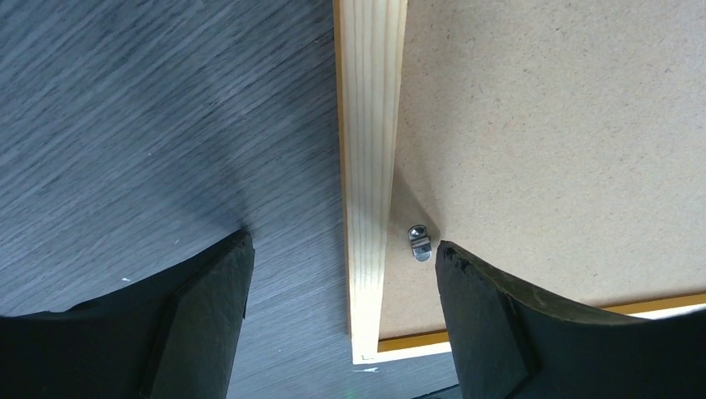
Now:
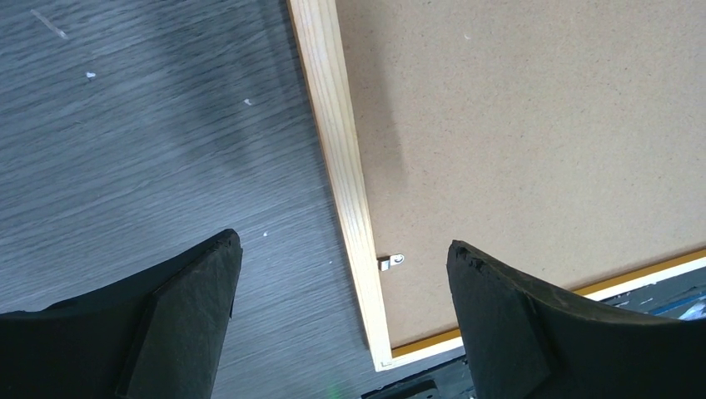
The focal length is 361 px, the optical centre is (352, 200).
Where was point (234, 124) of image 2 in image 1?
hidden
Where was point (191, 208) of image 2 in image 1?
hidden
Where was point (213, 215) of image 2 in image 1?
hidden
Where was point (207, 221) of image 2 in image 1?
hidden
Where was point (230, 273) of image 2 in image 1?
on the gripper
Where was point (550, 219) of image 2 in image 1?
hidden
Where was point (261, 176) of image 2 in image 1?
hidden
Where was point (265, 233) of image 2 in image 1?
hidden
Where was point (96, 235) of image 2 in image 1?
hidden
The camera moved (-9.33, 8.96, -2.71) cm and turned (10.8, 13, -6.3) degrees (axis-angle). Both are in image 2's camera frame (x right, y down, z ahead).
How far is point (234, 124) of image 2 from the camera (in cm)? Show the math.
Same point in image 1: hidden, so can't triangulate
Depth ≈ 15.4 cm
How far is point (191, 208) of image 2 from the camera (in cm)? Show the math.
Same point in image 1: hidden, so can't triangulate
Depth ≈ 17.3 cm
